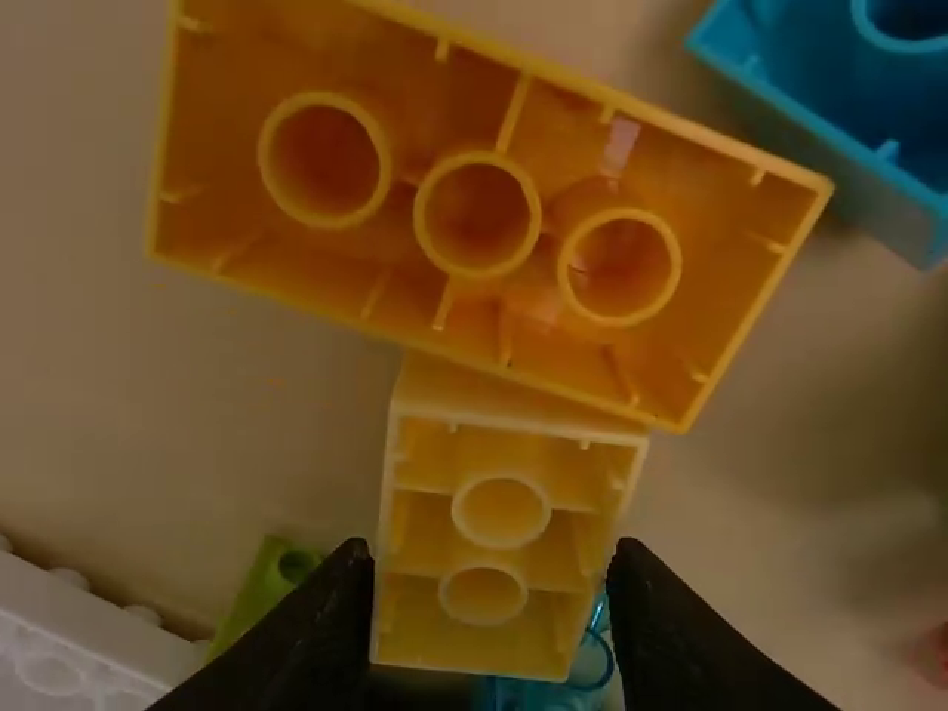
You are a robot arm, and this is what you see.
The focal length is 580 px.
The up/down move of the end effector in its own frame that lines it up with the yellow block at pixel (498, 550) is 12 mm up.
